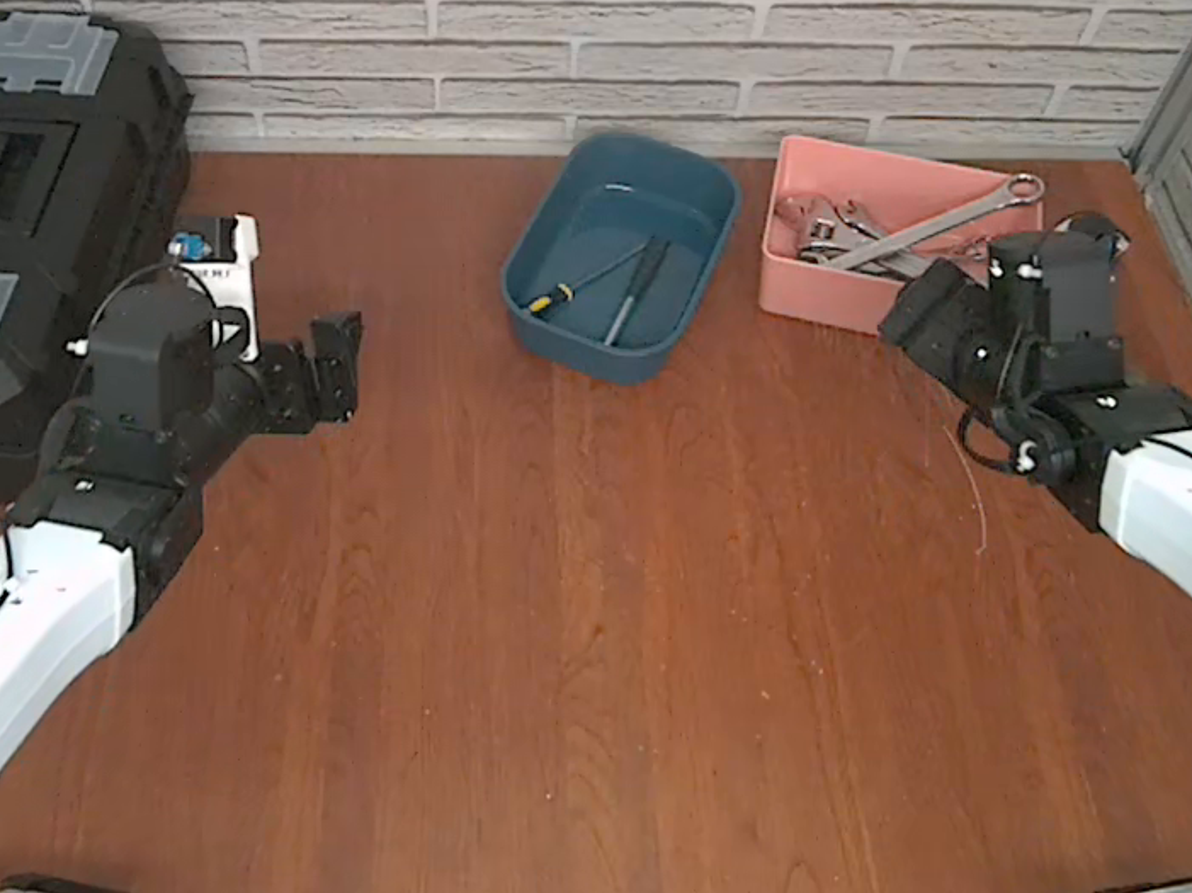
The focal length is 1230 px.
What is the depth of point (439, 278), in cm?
112.8
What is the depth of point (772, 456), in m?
1.013
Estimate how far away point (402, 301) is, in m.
1.113
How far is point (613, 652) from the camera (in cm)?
91.0
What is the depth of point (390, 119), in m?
1.250
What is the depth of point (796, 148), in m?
1.122
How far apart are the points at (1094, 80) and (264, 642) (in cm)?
93.1
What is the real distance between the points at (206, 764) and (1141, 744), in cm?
66.0
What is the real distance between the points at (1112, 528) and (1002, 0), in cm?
65.8
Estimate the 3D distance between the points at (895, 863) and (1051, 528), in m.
0.300
